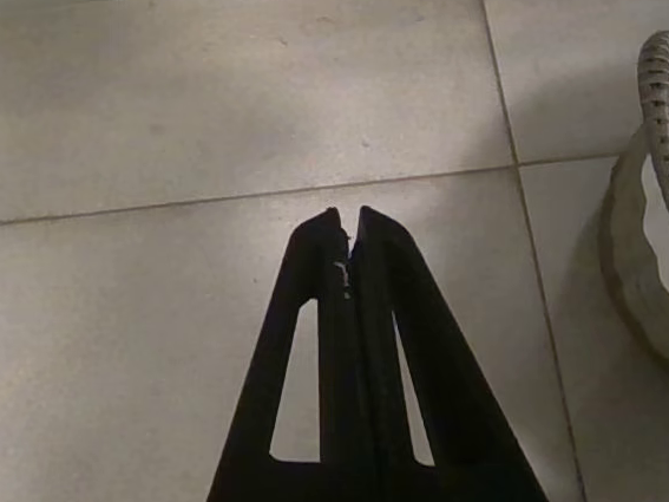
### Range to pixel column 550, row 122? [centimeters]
About 77.7 cm.

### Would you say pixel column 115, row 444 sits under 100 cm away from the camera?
yes

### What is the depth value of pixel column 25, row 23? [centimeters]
Estimated at 80.8 cm.

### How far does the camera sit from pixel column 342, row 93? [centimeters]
Its depth is about 78.5 cm.

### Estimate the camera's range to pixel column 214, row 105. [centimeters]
Around 78.0 cm.

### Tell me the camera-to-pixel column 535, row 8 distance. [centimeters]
I'd estimate 81.6 cm.

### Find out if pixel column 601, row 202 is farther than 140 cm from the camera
no

